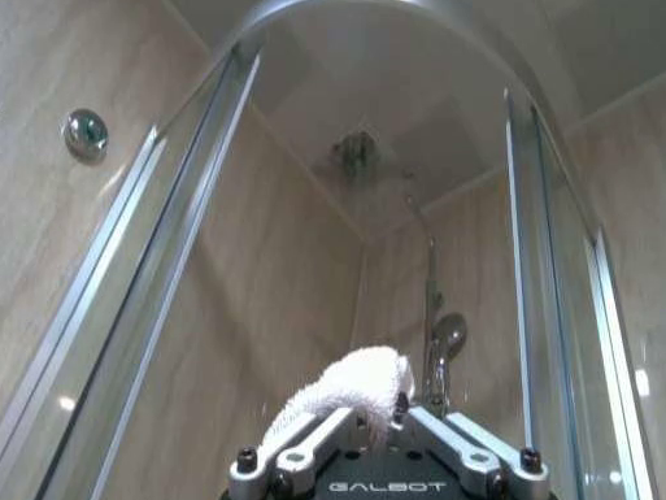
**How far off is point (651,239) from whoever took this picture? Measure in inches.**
Roughly 37.1 in

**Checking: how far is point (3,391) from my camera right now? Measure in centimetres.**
Roughly 81.0 cm

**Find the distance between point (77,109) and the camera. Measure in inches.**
Roughly 41.2 in

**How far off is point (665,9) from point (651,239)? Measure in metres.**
Roughly 0.433 m

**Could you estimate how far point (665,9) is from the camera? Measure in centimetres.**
Roughly 99.8 cm

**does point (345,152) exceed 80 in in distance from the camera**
No

